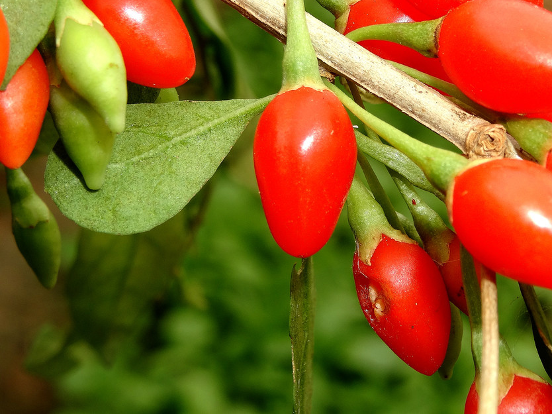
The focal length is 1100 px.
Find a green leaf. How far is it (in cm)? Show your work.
Pixel: (152, 164)
Edge pixels: (63, 214), (269, 97)
Size in pixels = √((269 - 63)² + (214 - 97)²) = 237 px
Actual size ≈ 2.3 cm
Depth = focal length · actual size / size in pixels = 1100 · 2.3 / 237 = 10.7 cm
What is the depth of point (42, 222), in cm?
12.6
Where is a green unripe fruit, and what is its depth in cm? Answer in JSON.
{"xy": [90, 59], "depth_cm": 10.0}
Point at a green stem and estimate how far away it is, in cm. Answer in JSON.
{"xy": [294, 7], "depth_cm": 10.8}
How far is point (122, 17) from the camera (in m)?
0.11
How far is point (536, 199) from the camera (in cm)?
9.7
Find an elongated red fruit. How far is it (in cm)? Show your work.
Pixel: (304, 166)
Edge pixels: (299, 255), (306, 87)
Size in pixels = √((306 - 299)² + (255 - 87)²) = 168 px
Actual size ≈ 1.6 cm
Depth = focal length · actual size / size in pixels = 1100 · 1.6 / 168 = 10.5 cm
